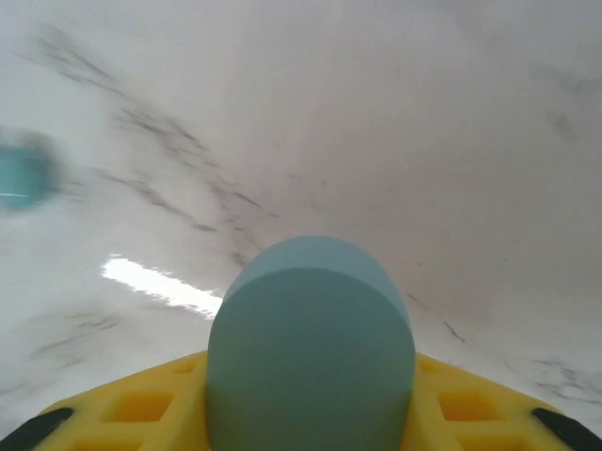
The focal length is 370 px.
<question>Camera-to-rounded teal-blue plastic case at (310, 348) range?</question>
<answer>0.065 metres</answer>
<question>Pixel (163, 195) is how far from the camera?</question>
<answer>0.126 metres</answer>
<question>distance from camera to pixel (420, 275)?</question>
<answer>0.120 metres</answer>
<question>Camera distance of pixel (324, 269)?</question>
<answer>0.064 metres</answer>
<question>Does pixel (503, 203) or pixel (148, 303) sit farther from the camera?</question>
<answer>Pixel (148, 303)</answer>
